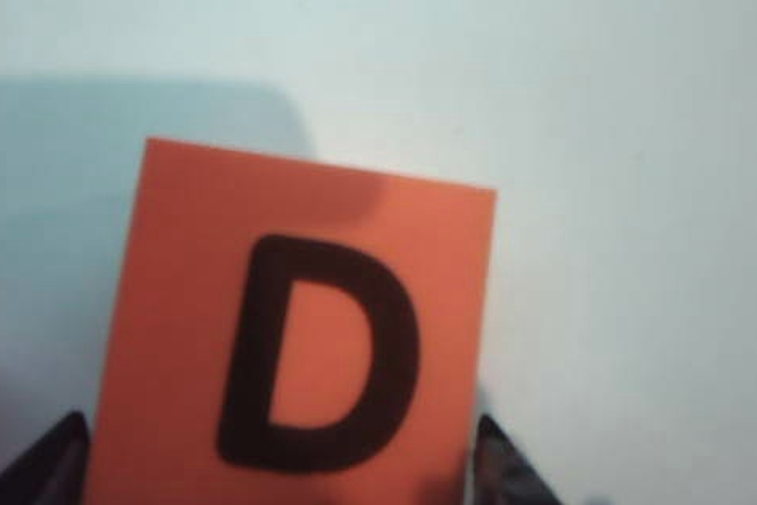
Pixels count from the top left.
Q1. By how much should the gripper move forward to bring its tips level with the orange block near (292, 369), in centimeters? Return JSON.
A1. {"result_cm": 0.5}

